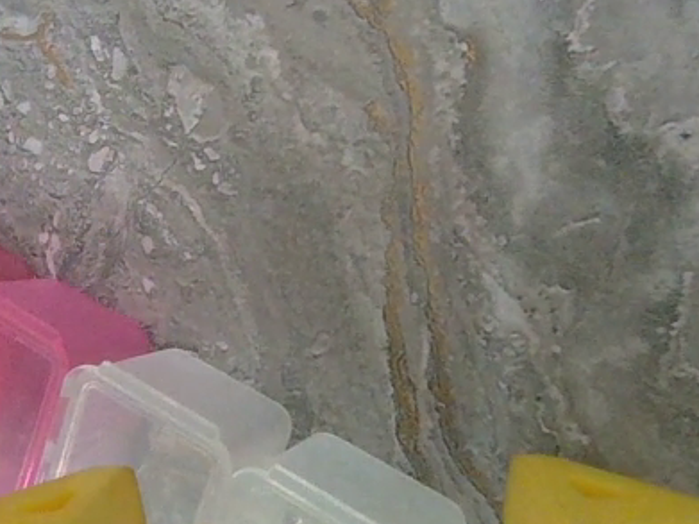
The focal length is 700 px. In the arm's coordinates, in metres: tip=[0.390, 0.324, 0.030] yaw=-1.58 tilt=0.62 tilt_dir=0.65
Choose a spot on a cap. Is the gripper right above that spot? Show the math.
Cap: at (4, 344)
Going straight down, the gripper lands at: (323, 494)
Gap right in the picture ≈ -0.047 m
Gap up in the picture ≈ 0.020 m
Picture right, in the arm's axes = (cos(yaw), sin(yaw)) = (cos(-1.58), sin(-1.58)) = (-0.009, -1.000)
Picture up, in the arm's axes = (-sin(yaw), cos(yaw)) = (1.000, -0.009)
Move = gap right * picture right + gap up * picture up = -0.047 * (-0.009, -1.000) + 0.020 * (1.000, -0.009) = (0.020, 0.047) m
Target = tip + move = (0.390, 0.324) + (0.020, 0.047) = (0.410, 0.371) m
Distance to move = sqrt(0.020^2 + 0.047^2) = 0.051 m
Lined up (within 0.02 m)? 0.051 >= 0.02, so no
